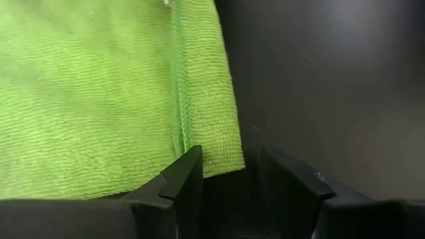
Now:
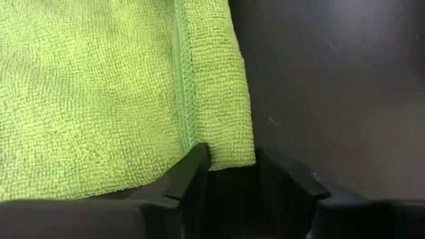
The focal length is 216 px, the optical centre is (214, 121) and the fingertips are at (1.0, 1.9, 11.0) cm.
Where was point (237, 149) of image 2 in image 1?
[229, 154]
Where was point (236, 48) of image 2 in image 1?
[225, 66]
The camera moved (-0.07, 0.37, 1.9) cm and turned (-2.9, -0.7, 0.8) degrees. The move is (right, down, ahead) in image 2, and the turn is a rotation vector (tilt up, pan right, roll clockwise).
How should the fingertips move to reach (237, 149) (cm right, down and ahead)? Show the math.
Match in image 1: (229, 154)
Lens distortion: small
Corrected for the turn = (229, 154) rotated by (2.9, 0.7, -0.8) degrees = (232, 143)
Disparity in y = 143 - 149 = -6 px, too small to triangulate
Depth: about 10.4 cm
Right of the camera = (x - centre x) * depth / focal length = (237 - 214) * 10.4 / 216 = 1.1 cm
Down from the camera = (y - centre y) * depth / focal length = (149 - 121) * 10.4 / 216 = 1.3 cm
Offset = (right, down, depth) - fingertips = (1.1, 1.3, 10.4) - (1.0, 1.9, 11.0) = (0.1, -0.6, -0.6) cm
Would closing now pinch that exact spot? yes
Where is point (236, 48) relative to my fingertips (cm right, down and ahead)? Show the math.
Match in image 1: (225, 66)
Lens distortion: small
Corrected for the turn = (225, 66) rotated by (2.9, 0.7, -0.8) degrees = (227, 54)
Disparity in x = 227 - 236 = -9 px, too small to triangulate
Depth: about 11.0 cm
Right of the camera = (x - centre x) * depth / focal length = (236 - 214) * 11.0 / 216 = 1.1 cm
Down from the camera = (y - centre y) * depth / focal length = (48 - 121) * 11.0 / 216 = -3.7 cm
Offset = (right, down, depth) - fingertips = (1.1, -3.7, 11.0) - (1.0, 1.9, 11.0) = (0.1, -5.6, 0.0) cm
Would closing now pinch that exact spot? no
